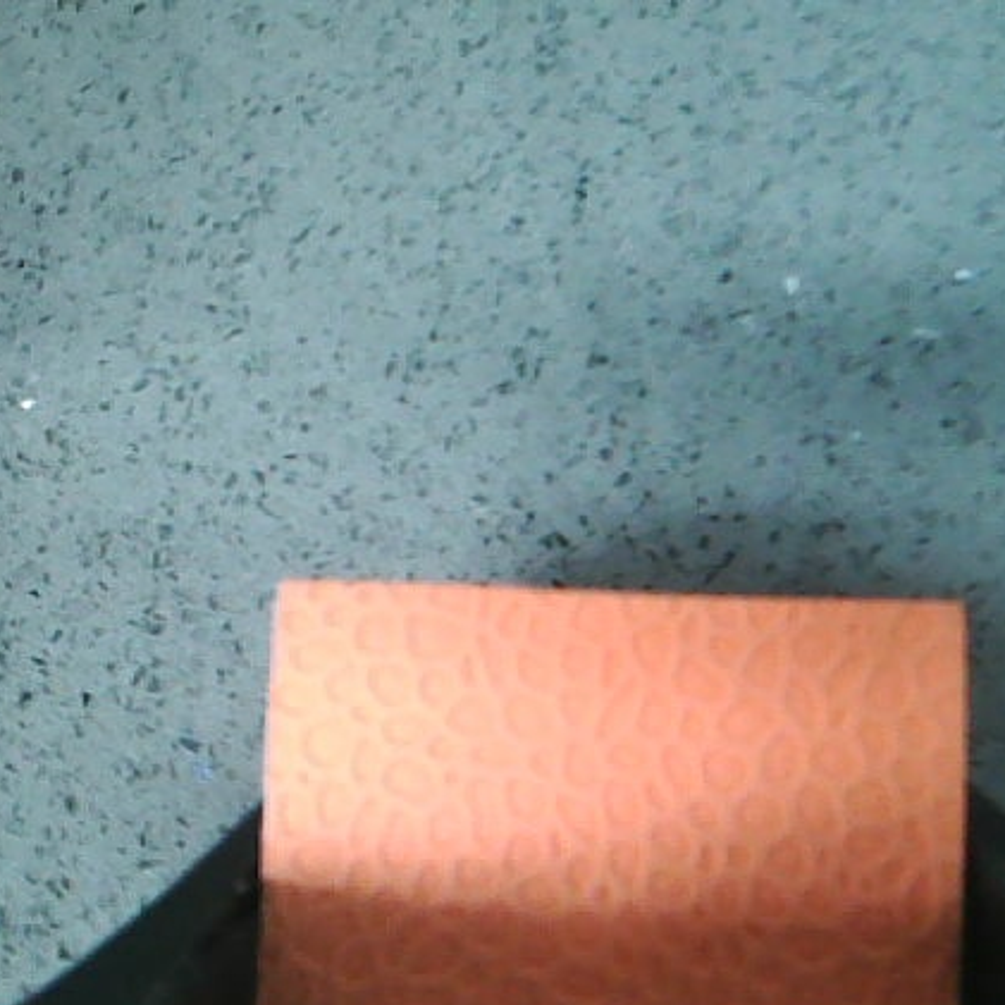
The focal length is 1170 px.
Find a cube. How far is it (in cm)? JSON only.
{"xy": [607, 836], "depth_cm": 8.9}
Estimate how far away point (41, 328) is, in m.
0.21
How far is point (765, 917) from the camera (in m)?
0.09
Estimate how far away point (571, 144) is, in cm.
20.4
